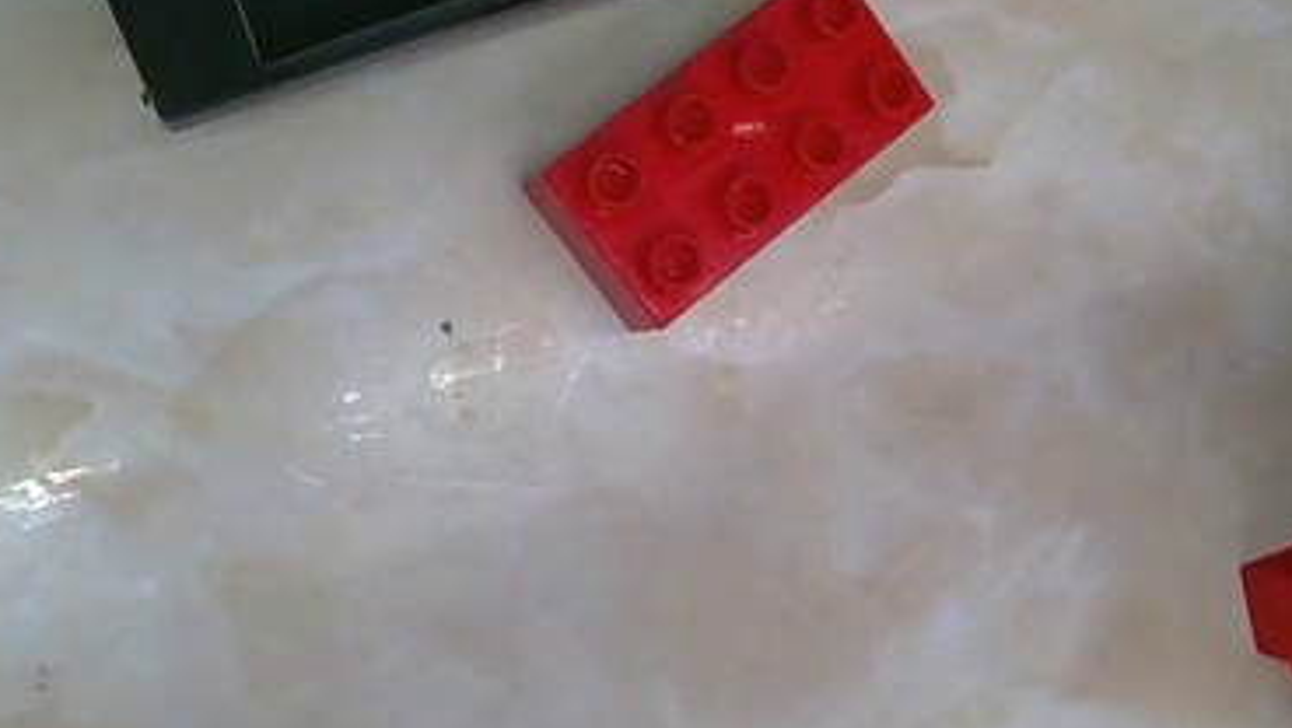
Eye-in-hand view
the red lego at (733,152) est. width:
31 millimeters.
the red lego at (733,152) actual length:
65 millimeters.
camera depth of the red lego at (733,152):
227 millimeters.
